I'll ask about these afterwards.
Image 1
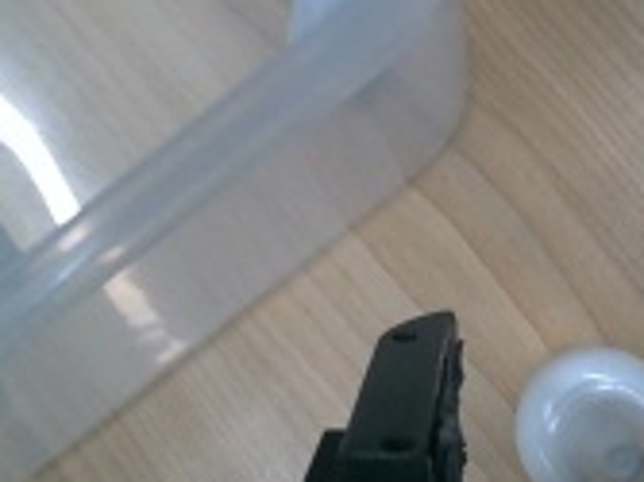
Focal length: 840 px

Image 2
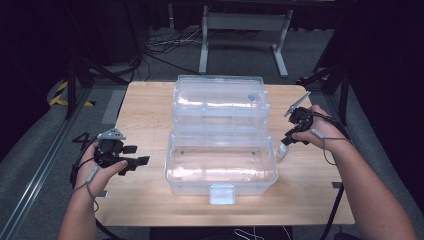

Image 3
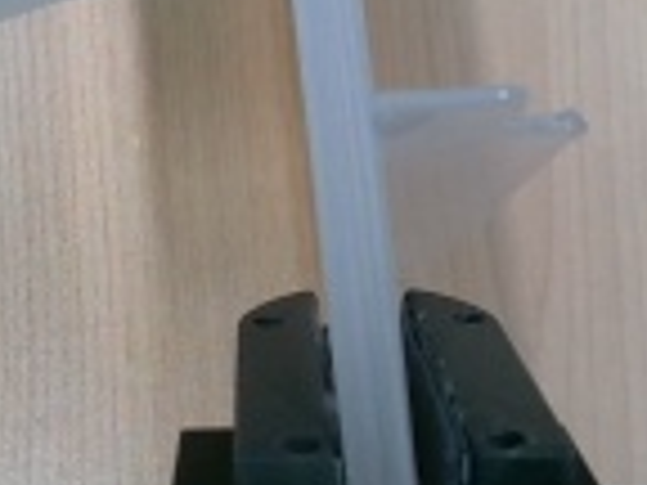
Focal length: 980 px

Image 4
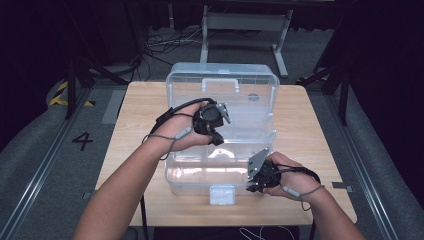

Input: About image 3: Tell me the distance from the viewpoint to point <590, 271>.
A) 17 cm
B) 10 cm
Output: A
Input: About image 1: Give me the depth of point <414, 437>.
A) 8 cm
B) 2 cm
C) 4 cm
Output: A
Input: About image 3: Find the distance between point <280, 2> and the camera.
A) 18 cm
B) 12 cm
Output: A
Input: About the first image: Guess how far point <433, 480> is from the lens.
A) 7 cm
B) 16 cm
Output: A
